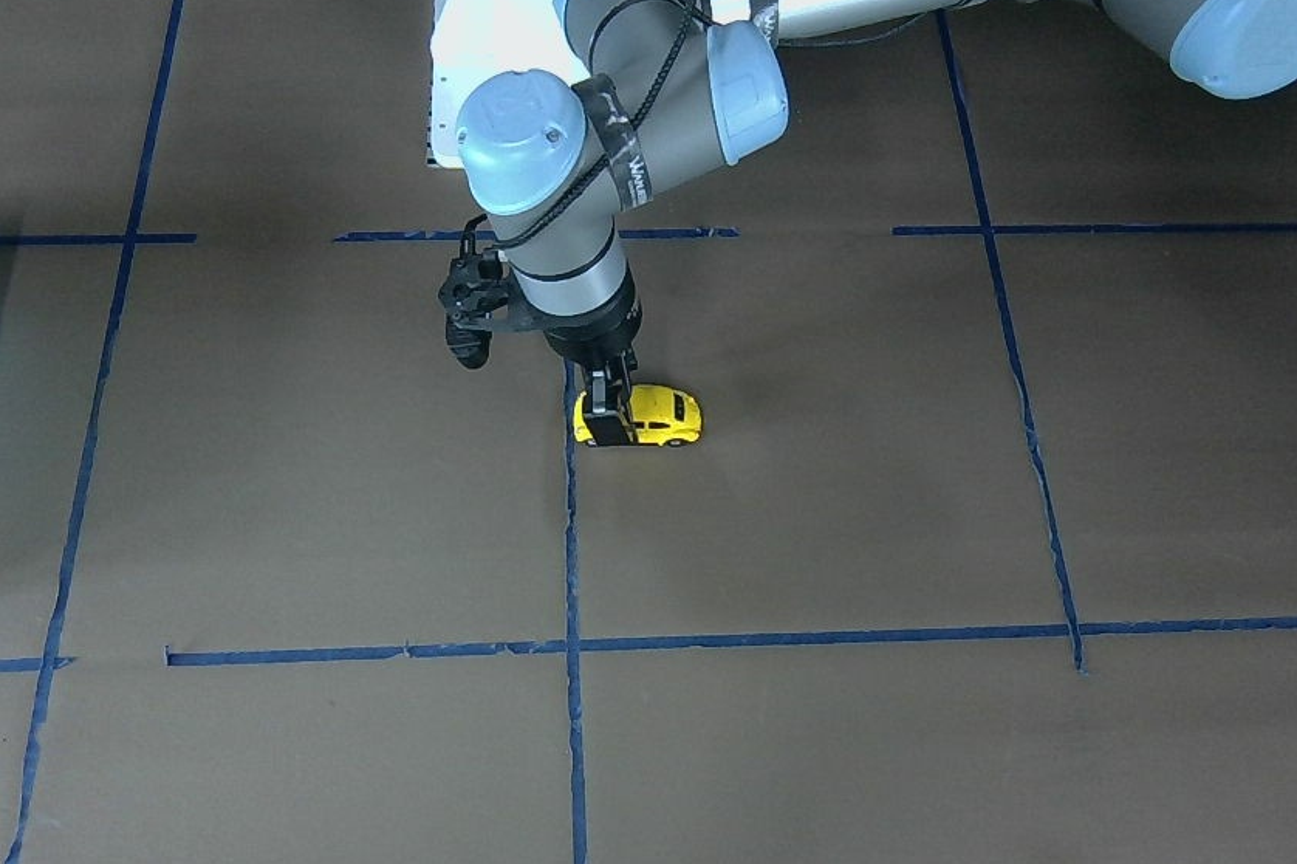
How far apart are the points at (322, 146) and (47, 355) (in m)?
0.316
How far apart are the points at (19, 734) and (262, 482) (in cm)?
25.6
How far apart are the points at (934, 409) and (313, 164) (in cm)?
62.3
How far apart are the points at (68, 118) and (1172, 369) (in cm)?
105.7
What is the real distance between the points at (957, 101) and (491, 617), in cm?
70.2
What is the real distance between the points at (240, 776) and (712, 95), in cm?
57.2
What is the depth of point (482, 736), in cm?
80.6
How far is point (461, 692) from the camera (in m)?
0.815
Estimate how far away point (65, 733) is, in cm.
78.6
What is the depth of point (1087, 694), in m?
0.839
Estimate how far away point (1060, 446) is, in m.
0.926
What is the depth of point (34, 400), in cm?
90.4
